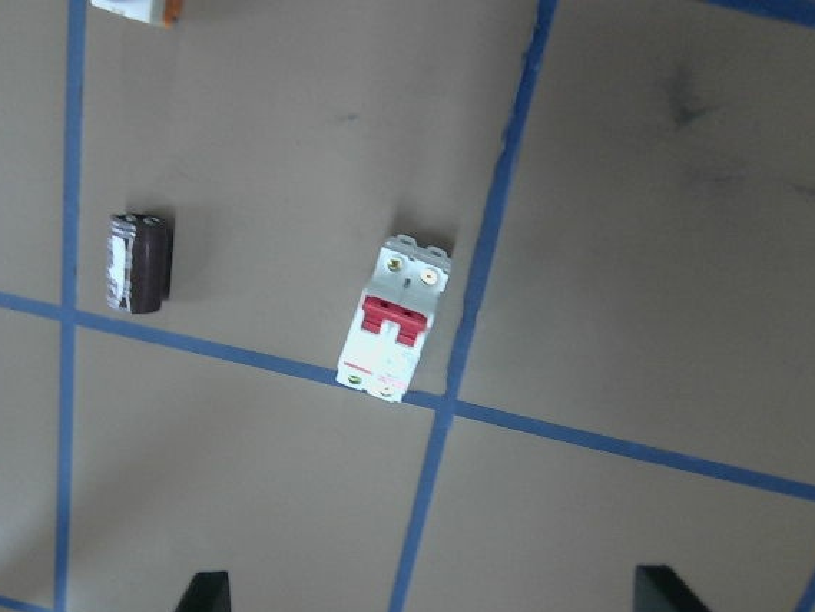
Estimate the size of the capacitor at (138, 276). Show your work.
Actual span ≈ 5.4 cm
Opposite edges: (137, 313), (141, 216)
Span in the image = √((141 − 137)² + (313 − 216)²) = 97 px
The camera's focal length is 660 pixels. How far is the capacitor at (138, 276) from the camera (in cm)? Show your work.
Distance = focal length × actual span / span in the image = 660 × 5.4 / 97 = 36.7 cm
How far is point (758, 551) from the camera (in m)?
0.397
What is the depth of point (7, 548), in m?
0.475
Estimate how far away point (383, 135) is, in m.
0.347
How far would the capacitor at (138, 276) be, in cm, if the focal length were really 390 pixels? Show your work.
Distance = focal length × actual span / span in the image = 390 × 5.4 / 97 = 21.7 cm
